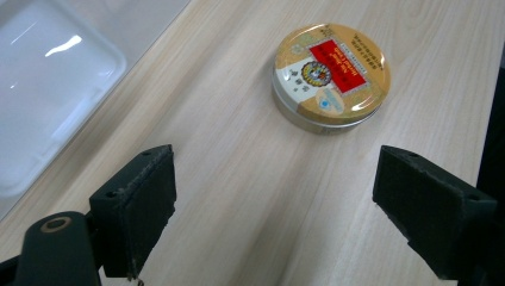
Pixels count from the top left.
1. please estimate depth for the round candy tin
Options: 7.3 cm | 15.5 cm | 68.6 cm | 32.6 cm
15.5 cm
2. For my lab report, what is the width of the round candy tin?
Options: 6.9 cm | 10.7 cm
6.9 cm
